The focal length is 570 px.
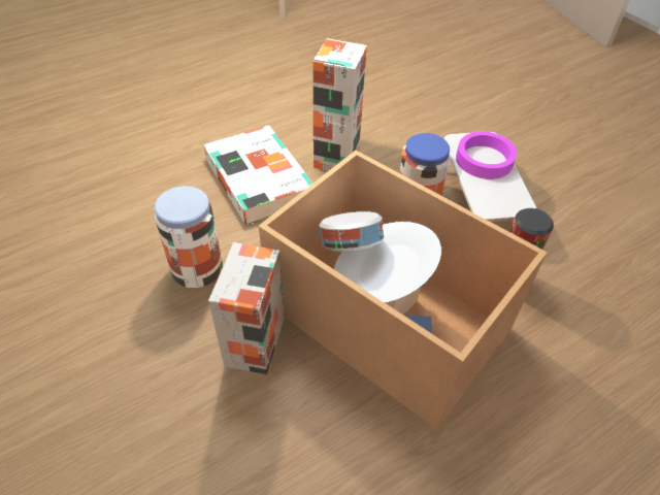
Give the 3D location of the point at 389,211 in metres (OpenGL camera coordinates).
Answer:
(0.088, 0.053, -0.844)

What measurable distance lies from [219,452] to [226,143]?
1.836ft

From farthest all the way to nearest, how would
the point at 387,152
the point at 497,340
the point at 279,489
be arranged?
the point at 387,152 → the point at 497,340 → the point at 279,489

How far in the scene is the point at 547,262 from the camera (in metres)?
0.91

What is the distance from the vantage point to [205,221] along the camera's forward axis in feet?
2.57

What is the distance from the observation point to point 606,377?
2.551 feet

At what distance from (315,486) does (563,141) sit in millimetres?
819

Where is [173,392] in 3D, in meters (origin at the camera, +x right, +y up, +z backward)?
(-0.206, -0.191, -0.751)

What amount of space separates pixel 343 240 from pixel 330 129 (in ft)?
1.03

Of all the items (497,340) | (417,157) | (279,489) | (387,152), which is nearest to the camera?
(279,489)

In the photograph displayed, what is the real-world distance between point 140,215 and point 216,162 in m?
0.16

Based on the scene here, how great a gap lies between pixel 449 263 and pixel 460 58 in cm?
69.2

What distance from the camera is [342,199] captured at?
0.85 meters

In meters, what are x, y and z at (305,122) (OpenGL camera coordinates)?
(-0.049, 0.253, -1.147)

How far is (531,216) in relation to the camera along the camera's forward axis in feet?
2.60

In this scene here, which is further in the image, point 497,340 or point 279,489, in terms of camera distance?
point 497,340

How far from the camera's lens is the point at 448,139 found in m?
1.00

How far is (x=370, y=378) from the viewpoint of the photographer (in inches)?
30.11

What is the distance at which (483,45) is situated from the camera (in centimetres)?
136.0

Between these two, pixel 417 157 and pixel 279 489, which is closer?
pixel 279 489

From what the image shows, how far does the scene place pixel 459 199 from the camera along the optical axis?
1006mm

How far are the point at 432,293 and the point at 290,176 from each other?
0.32 metres

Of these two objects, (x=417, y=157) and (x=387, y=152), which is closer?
(x=417, y=157)
